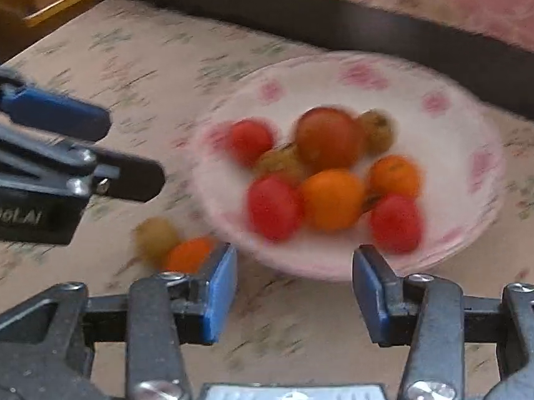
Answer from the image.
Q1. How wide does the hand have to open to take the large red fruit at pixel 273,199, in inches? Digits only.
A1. 1.1

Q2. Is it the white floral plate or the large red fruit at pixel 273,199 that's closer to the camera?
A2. large red fruit

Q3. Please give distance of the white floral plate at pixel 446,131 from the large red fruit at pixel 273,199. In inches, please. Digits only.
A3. 4.9

